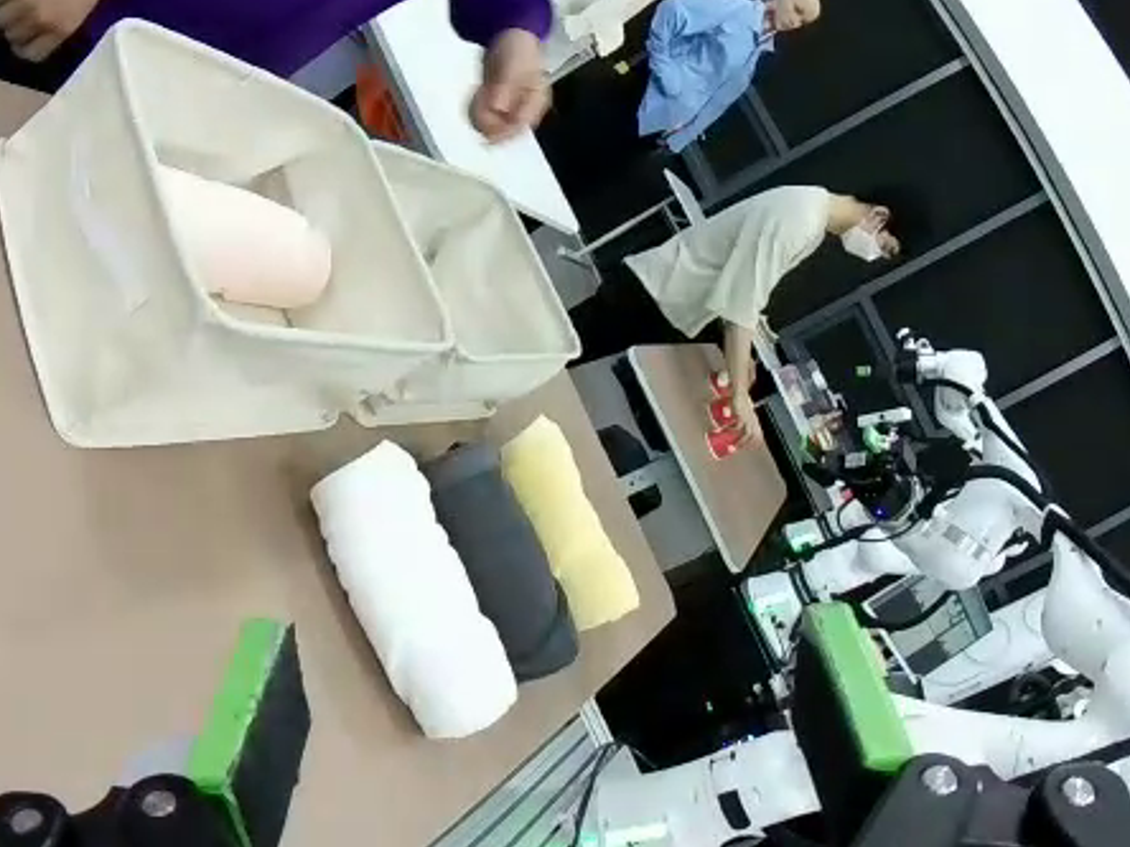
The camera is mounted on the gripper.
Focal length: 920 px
> Grasp planning: width of the white towel seen at (400, 571)?
approximately 82 mm
> The yellow towel seen at (535, 459) is how far from the camera?
approximately 920 mm
> I'm curious how long the white towel seen at (400, 571) is.
approximately 204 mm
